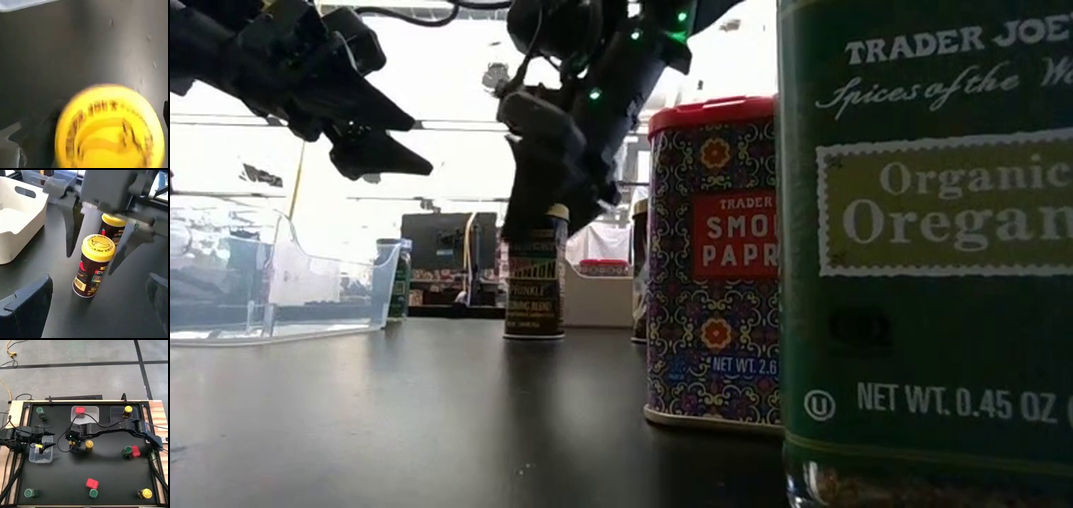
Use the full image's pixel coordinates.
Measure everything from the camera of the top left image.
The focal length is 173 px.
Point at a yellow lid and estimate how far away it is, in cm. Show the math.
Location: (109, 130)
Edge pixels: (56, 128), (161, 128)
Size in the image = 161 - 56 = 105 px
Physical size: about 4.8 cm
Depth = focal length * physical size / size in the image = 173 * 4.8 / 105 = 7.9 cm
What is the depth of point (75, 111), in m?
0.077
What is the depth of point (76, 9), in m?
0.203
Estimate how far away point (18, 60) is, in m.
0.196
